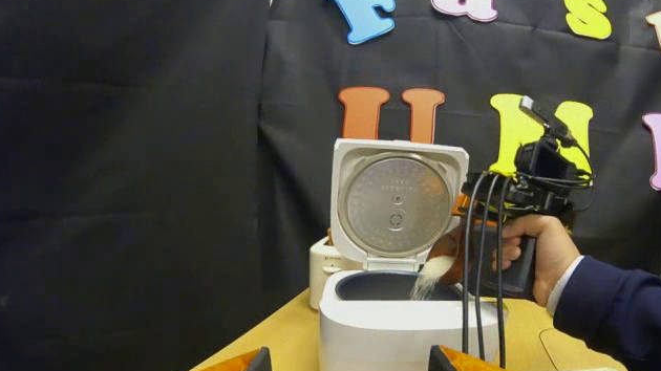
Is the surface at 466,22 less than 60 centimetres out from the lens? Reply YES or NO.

NO

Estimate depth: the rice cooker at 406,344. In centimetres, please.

Looks like 28.5 centimetres.

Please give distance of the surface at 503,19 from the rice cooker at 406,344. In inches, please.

Around 40.6 inches.

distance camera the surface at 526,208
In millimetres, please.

312 millimetres or so.

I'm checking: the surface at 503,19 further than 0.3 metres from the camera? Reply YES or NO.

YES

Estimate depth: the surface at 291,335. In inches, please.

Maybe 21.4 inches.

